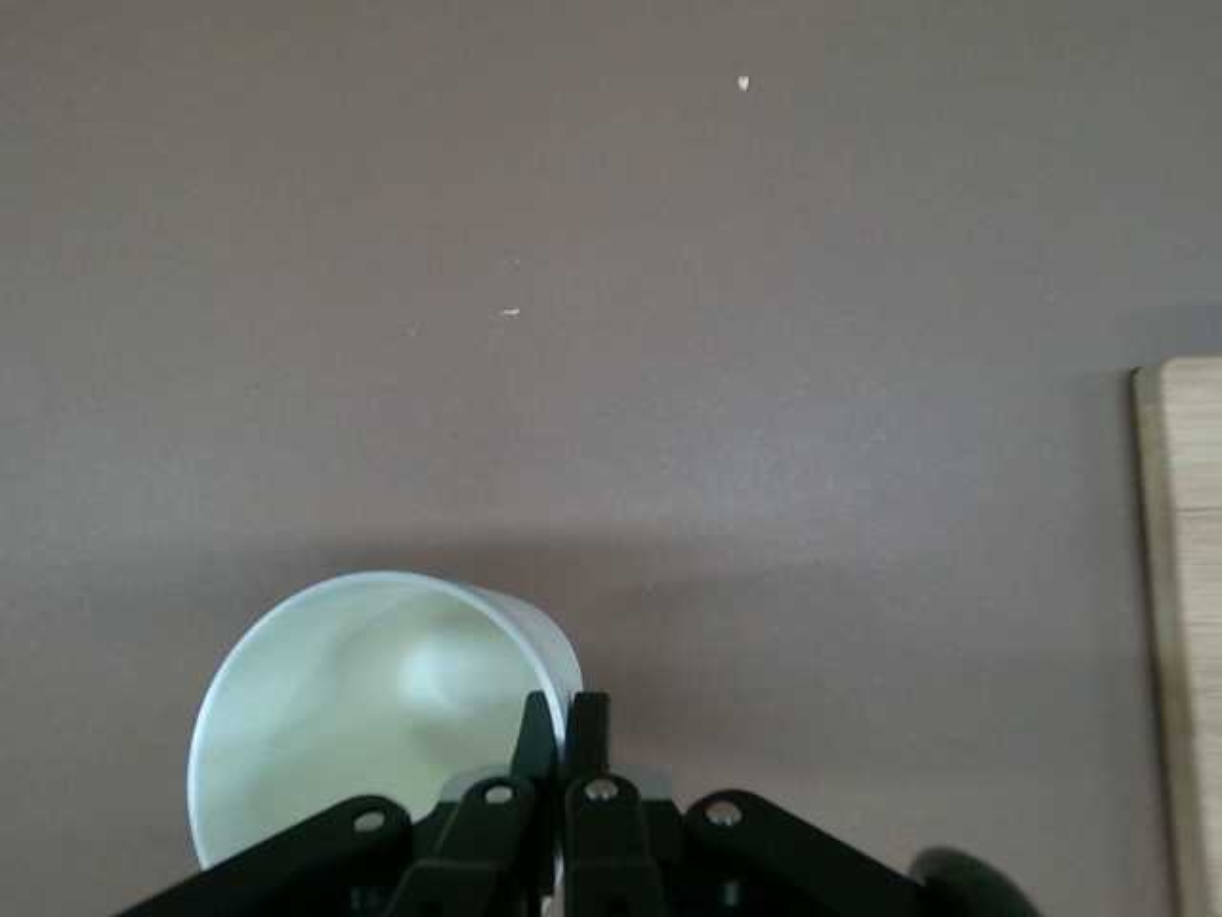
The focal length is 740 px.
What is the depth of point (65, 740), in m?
0.28
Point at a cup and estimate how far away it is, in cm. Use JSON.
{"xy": [384, 682], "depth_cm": 20.9}
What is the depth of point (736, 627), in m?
0.27
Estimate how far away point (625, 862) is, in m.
0.09
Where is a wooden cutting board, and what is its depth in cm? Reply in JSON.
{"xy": [1180, 390], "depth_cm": 24.8}
